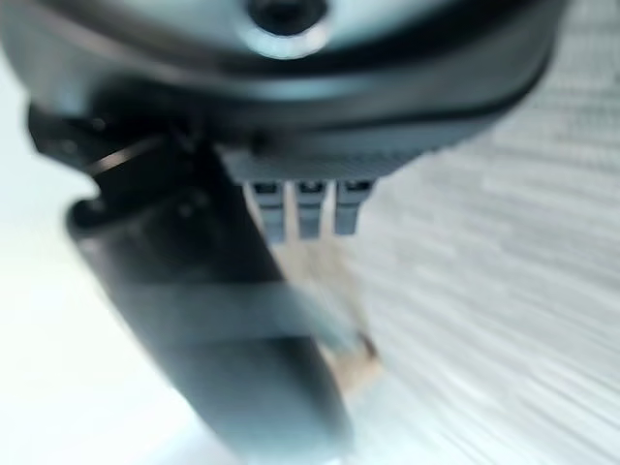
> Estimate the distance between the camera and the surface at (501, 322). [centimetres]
~72.2 centimeters
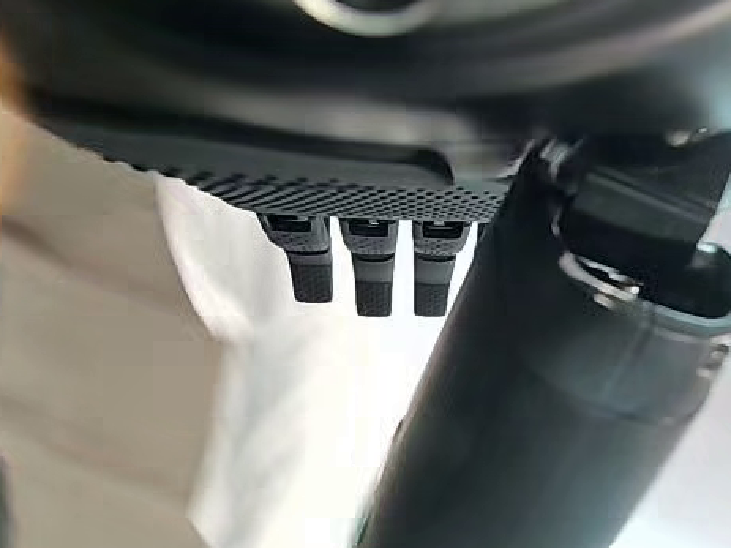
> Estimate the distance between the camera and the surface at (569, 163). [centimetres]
~6.0 centimeters
